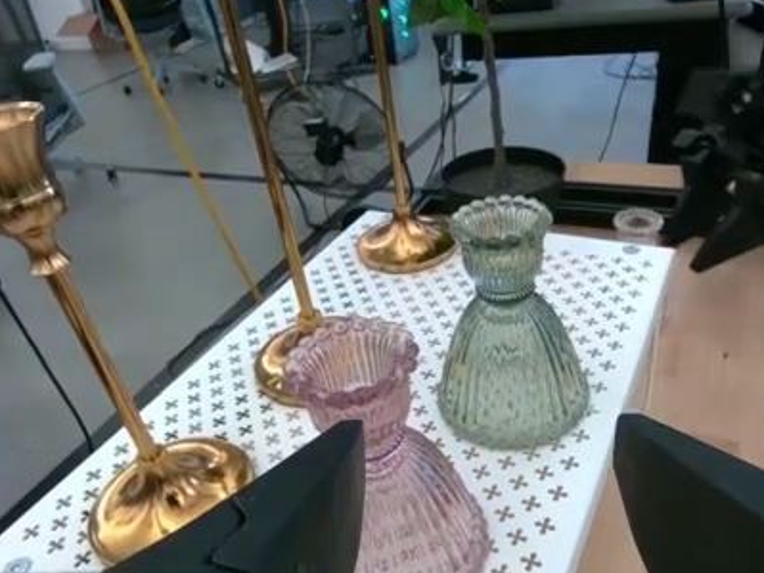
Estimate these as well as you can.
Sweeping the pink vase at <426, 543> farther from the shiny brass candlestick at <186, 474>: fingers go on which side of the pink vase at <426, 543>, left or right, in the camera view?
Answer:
left
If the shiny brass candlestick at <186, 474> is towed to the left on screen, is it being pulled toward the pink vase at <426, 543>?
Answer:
no
